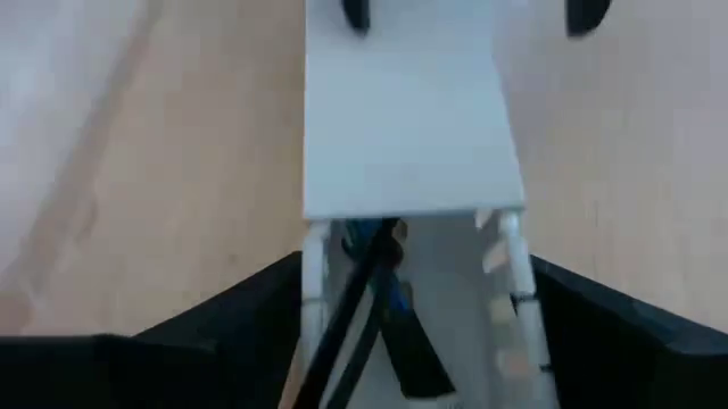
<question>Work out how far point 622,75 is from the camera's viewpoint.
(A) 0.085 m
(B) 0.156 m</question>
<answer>(B)</answer>
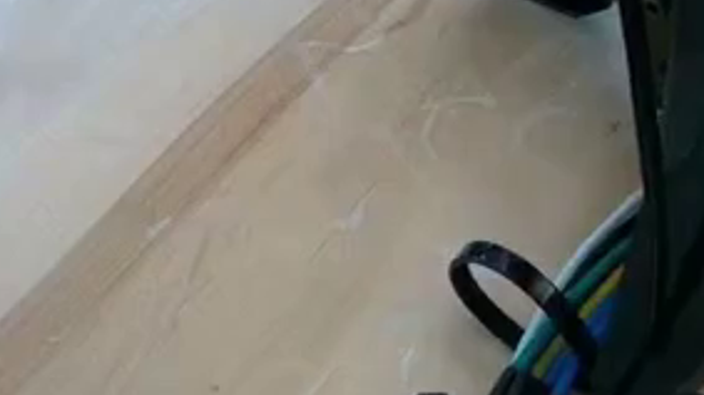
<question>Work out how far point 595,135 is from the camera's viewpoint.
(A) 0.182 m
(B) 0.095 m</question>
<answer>(A)</answer>
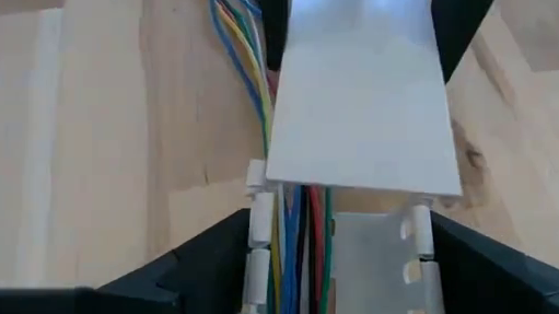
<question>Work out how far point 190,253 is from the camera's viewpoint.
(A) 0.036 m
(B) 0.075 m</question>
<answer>(B)</answer>
